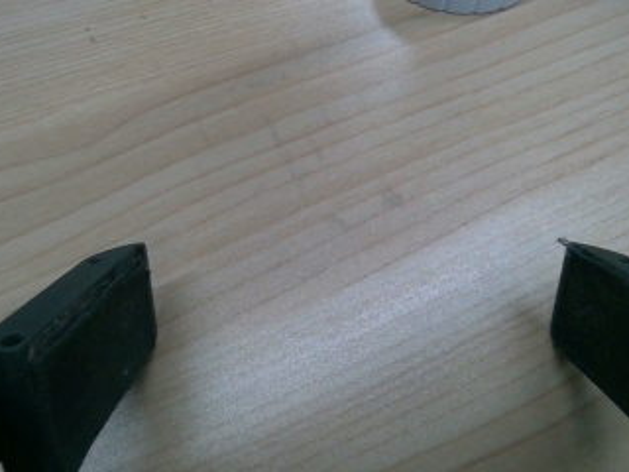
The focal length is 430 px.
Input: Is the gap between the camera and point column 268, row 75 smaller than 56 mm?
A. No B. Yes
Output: A.
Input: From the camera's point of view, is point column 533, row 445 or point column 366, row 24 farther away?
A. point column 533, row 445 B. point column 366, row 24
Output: B.
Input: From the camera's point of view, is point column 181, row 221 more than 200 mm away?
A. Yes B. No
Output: B.
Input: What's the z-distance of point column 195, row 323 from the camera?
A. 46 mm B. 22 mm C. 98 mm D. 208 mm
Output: C.
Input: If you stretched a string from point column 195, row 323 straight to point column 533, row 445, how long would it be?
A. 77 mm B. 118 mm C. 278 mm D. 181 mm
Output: A.
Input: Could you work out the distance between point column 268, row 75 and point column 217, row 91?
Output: 17 mm
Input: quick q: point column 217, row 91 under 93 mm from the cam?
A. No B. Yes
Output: A.
